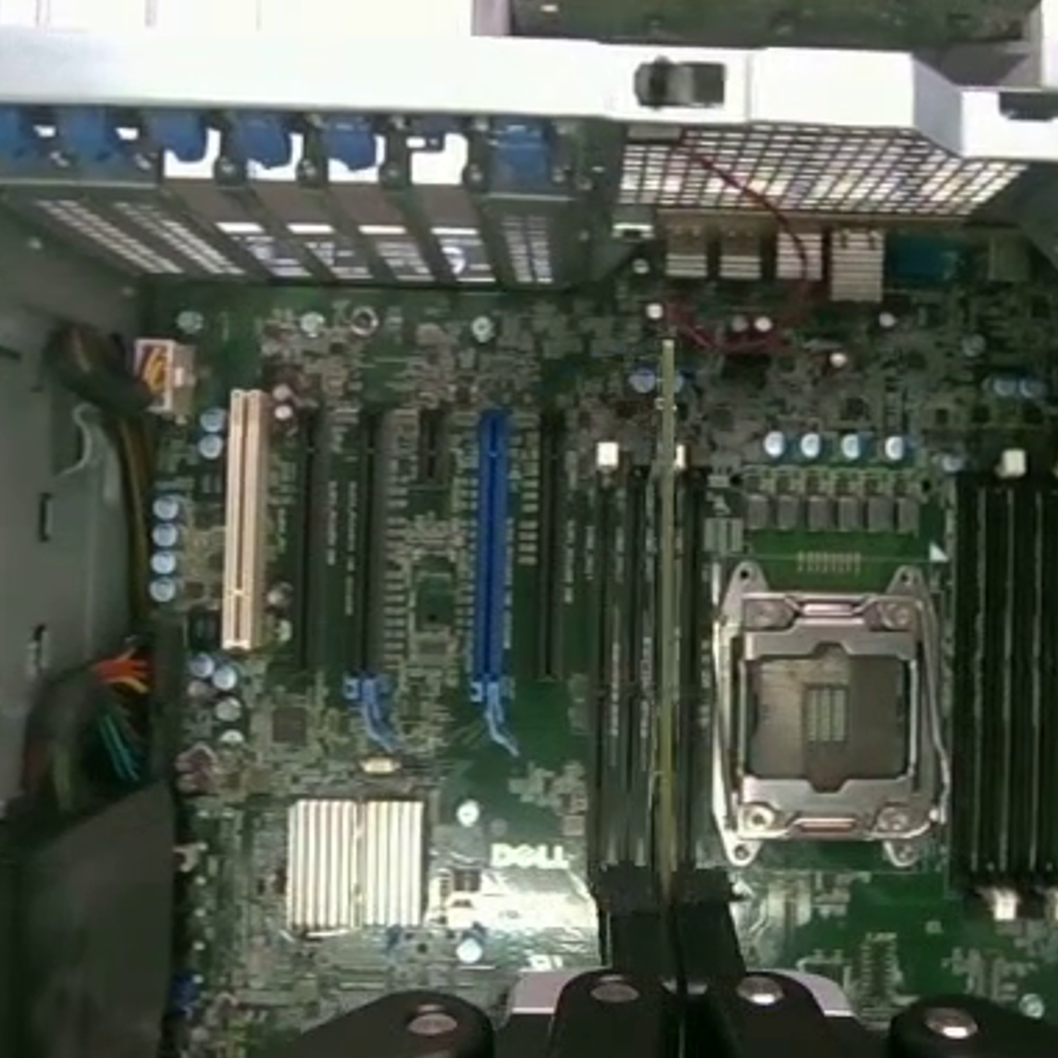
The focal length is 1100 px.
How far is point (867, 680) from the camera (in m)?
0.37
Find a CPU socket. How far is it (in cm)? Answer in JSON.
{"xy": [831, 719], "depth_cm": 37.4}
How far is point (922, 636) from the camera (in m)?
0.38
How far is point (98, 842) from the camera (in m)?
0.30
